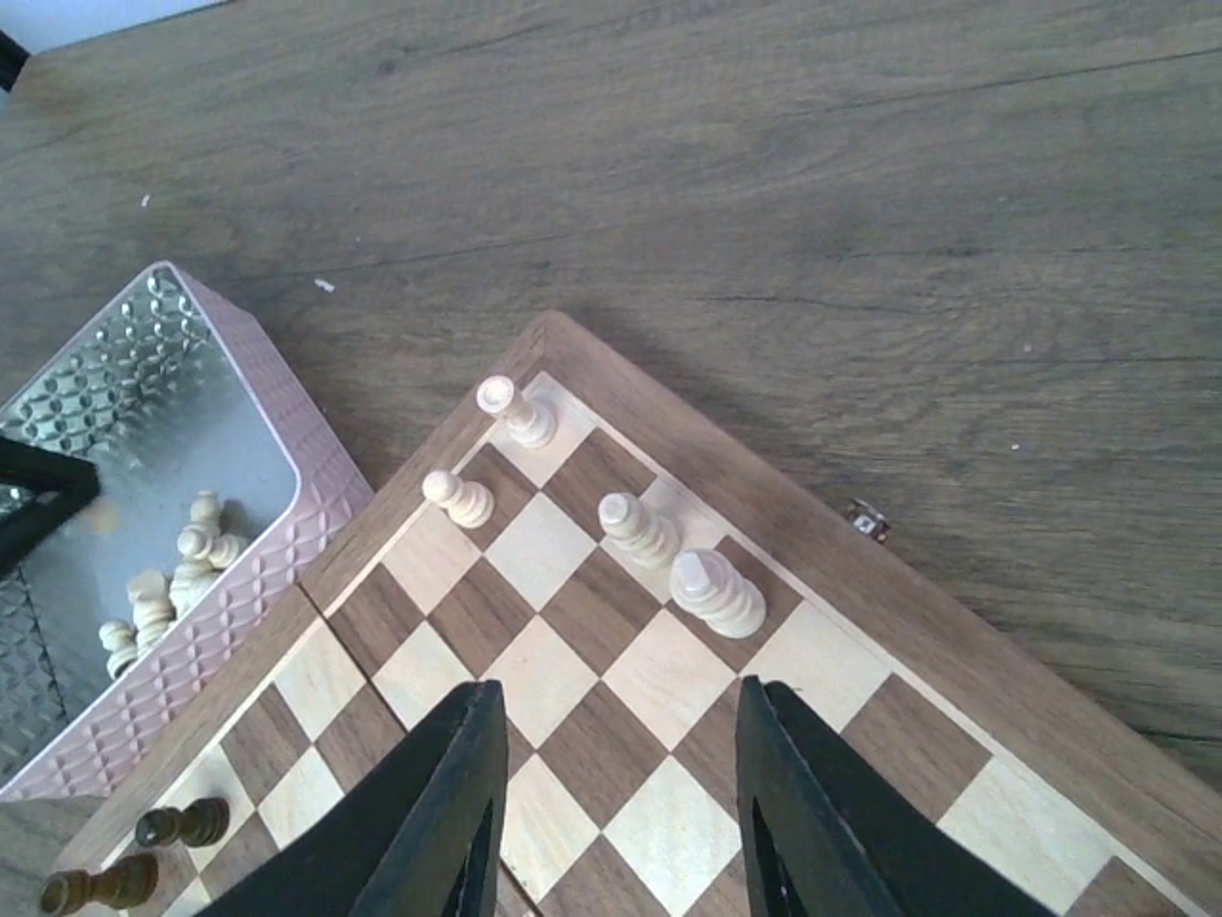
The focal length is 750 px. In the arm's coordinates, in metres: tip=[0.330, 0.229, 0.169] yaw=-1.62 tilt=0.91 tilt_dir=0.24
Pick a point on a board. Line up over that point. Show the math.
Board: at (621, 686)
Where the gripper would land: (790, 762)
Offset right in the picture ≈ -0.045 m
Offset up in the picture ≈ 0.022 m
Picture right, in the arm's axes = (cos(yaw), sin(yaw)) = (cos(-1.62), sin(-1.62)) = (-0.049, -0.999)
Picture up, in the arm's axes = (-sin(yaw), cos(yaw)) = (0.999, -0.049)
Move = offset right * picture right + offset up * picture up = -0.045 * (-0.049, -0.999) + 0.022 * (0.999, -0.049) = (0.024, 0.044) m
Goal = tip + move = (0.330, 0.229) + (0.024, 0.044) = (0.354, 0.273) m
Length of the move = sqrt(0.024^2 + 0.044^2) = 0.050 m
Lined up before the move (within 0.02 m)? 0.050 >= 0.02, so no
